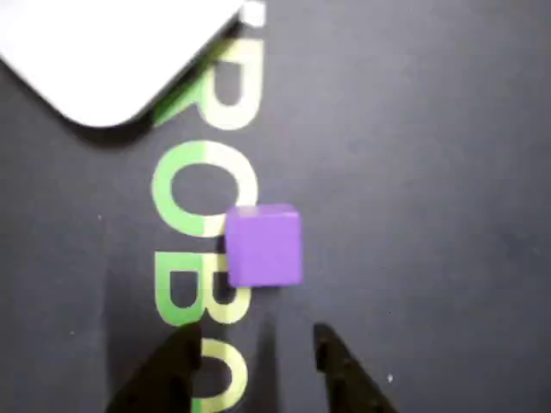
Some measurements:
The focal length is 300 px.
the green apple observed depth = can't see any green apple
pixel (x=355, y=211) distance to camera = 10.5 cm
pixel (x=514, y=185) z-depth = 10.5 cm
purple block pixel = (x=263, y=244)
